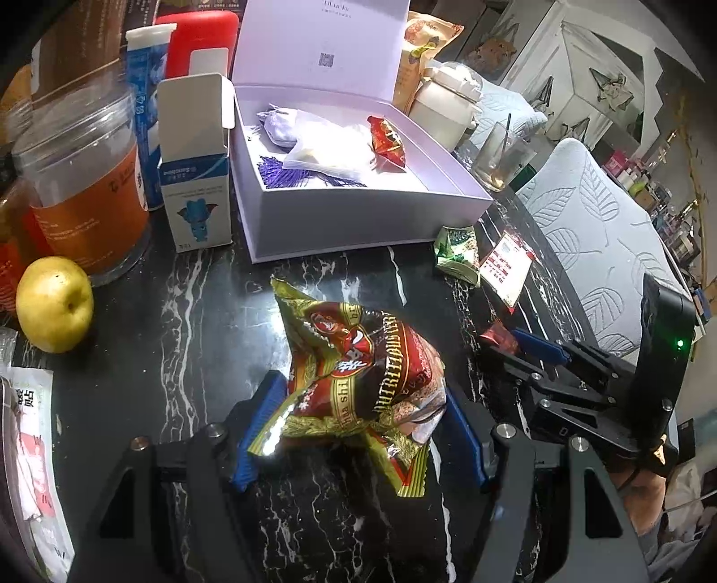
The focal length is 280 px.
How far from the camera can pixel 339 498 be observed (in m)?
0.117

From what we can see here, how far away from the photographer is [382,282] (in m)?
0.205

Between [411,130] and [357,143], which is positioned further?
[411,130]

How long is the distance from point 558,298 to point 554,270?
0.230 feet

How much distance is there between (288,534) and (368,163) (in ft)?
1.069

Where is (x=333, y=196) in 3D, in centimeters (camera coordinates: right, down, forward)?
(-1.4, -6.4, 15.6)

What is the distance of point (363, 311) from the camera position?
0.097m

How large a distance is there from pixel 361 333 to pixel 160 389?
11.4cm

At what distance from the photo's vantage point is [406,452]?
0.089 metres

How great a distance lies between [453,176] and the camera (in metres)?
0.270

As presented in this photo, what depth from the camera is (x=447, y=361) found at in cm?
18.7

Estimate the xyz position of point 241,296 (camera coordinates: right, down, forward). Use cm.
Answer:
(-7.1, -0.5, 16.0)

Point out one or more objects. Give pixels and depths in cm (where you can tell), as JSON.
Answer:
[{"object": "crumpled red-and-gold snack bag", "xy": [358, 354], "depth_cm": 8.7}, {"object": "yellow pear", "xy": [53, 305]}, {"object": "black marble table", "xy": [188, 358], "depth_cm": 12.8}, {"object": "small blue-and-white carton", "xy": [194, 189], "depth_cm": 12.5}, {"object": "open lilac box", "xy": [358, 215], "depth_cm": 18.1}, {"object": "orange jar", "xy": [85, 202]}]

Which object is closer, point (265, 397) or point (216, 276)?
point (265, 397)

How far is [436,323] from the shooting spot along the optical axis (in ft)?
0.662

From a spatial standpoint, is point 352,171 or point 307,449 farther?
point 352,171

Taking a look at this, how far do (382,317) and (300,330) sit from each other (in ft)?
0.098

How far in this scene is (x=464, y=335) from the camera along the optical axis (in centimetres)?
20.6
